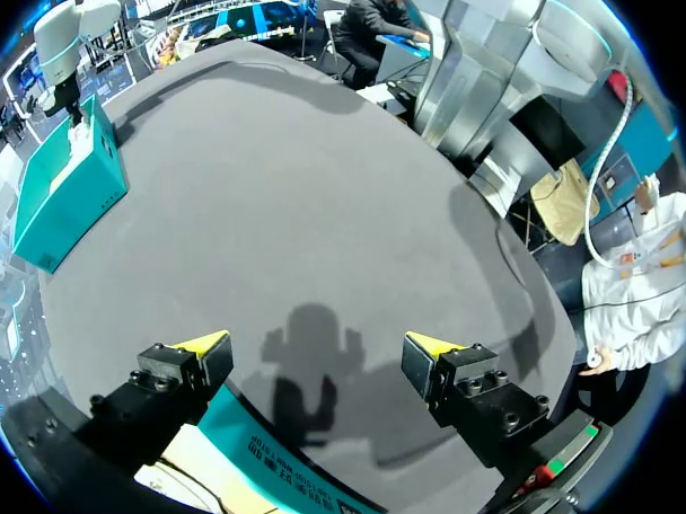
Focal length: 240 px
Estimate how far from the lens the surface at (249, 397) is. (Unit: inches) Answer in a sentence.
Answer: The range from the camera to the surface at (249, 397) is 10in.
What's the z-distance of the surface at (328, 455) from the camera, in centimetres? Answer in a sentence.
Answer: The surface at (328, 455) lies at roughly 25cm from the camera.
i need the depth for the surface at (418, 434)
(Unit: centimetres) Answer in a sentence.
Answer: The z-distance from the camera to the surface at (418, 434) is 28cm.
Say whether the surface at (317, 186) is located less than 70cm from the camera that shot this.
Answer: yes
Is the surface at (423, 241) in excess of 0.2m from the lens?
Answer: yes
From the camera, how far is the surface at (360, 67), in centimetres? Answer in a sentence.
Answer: Relative to the camera, the surface at (360, 67) sits at a depth of 121cm.
